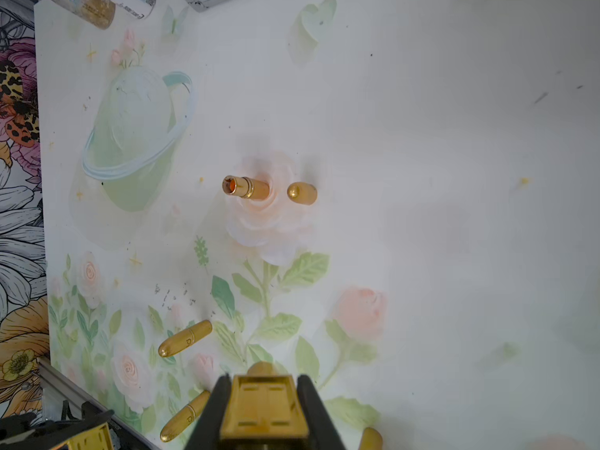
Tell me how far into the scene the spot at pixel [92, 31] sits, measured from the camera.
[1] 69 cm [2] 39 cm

2

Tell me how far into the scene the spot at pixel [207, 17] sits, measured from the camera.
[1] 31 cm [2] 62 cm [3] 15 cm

1

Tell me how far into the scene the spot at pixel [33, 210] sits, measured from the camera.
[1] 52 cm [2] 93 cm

1

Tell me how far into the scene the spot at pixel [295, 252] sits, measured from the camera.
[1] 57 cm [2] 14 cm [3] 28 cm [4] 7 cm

3

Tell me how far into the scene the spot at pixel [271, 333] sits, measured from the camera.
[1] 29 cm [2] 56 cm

1

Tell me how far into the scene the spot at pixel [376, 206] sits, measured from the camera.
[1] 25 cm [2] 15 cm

1

